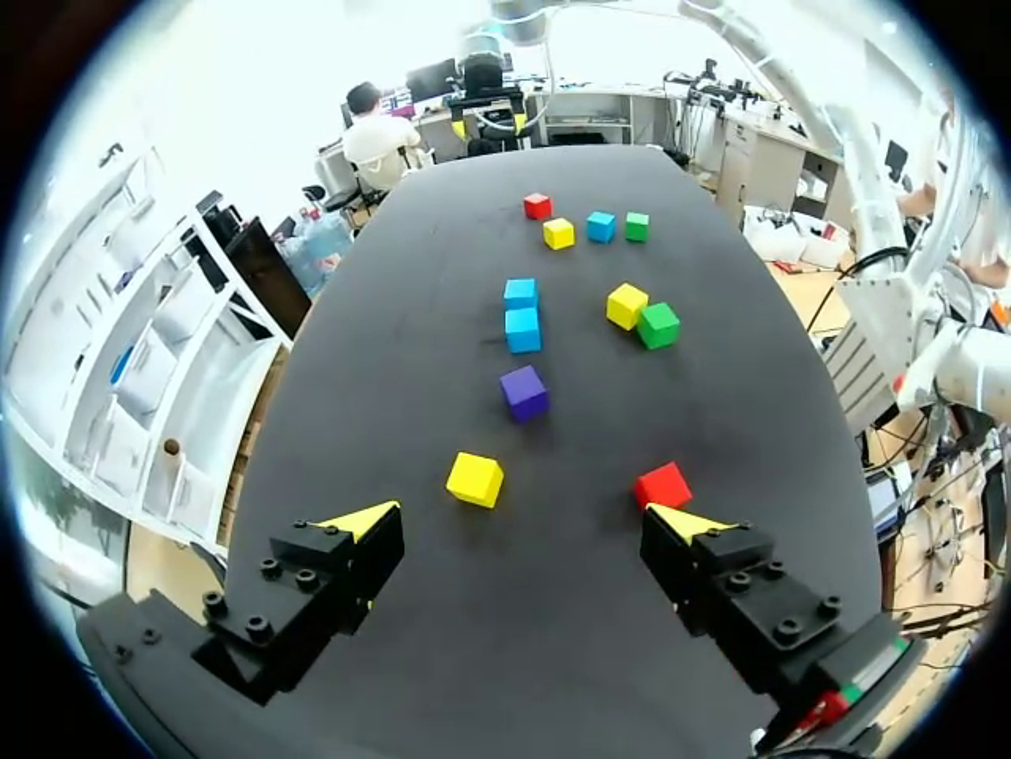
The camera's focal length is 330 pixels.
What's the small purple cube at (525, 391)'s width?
30mm
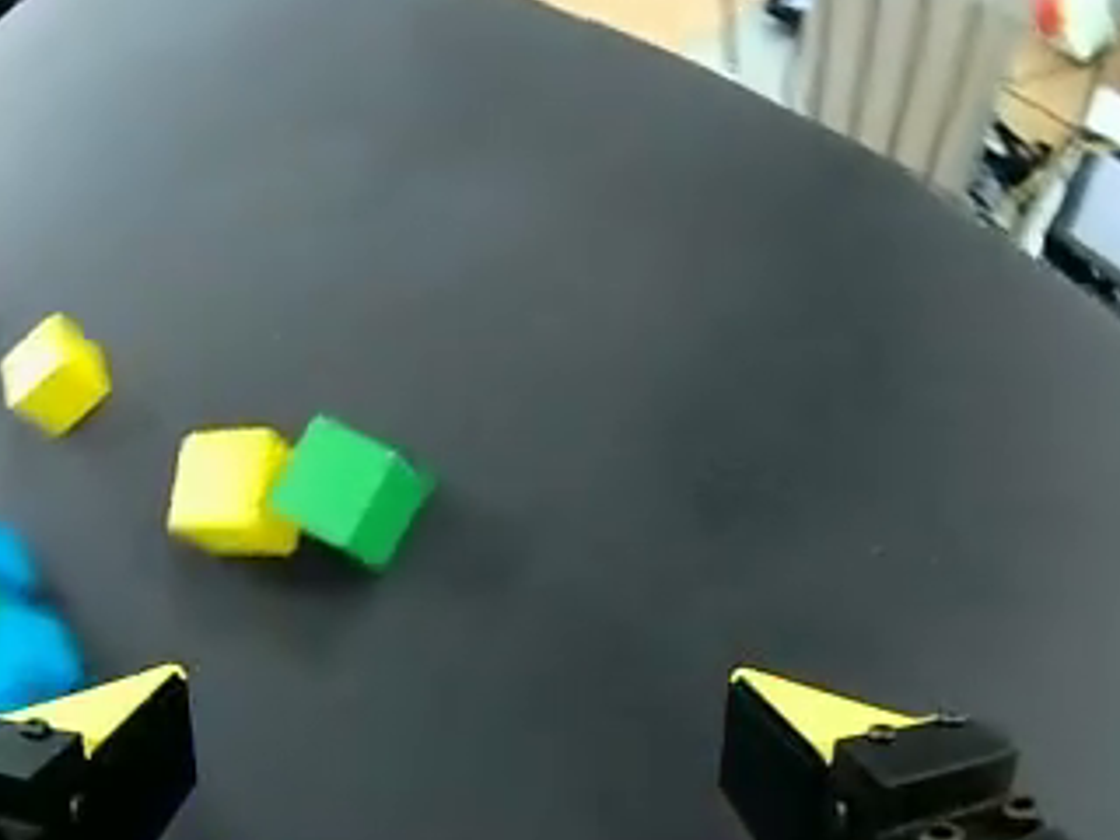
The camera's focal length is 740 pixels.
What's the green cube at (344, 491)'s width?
38mm
